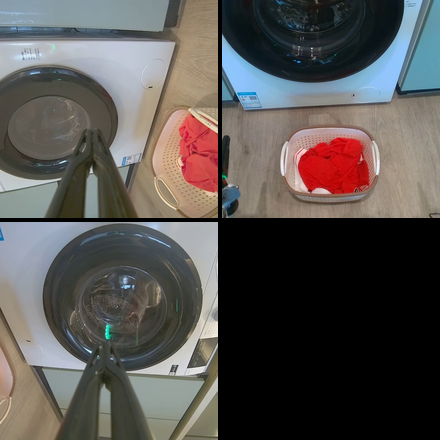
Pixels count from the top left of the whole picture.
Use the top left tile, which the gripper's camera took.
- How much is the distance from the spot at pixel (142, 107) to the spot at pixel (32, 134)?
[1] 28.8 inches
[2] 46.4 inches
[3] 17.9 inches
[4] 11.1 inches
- 3
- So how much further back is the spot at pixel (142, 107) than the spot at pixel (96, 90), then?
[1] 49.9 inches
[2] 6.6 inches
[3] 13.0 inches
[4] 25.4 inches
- 2
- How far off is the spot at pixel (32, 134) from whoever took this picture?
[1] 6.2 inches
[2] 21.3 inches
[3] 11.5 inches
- 2
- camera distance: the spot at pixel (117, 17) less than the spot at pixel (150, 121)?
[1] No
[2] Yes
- 2
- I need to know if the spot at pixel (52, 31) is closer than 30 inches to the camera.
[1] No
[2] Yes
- 2
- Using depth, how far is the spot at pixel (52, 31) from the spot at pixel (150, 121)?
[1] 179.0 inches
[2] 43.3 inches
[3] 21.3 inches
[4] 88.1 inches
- 3
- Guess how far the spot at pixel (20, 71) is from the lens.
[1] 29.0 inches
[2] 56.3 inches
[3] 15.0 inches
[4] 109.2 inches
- 3
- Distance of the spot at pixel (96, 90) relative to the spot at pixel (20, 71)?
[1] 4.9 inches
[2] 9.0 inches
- 2
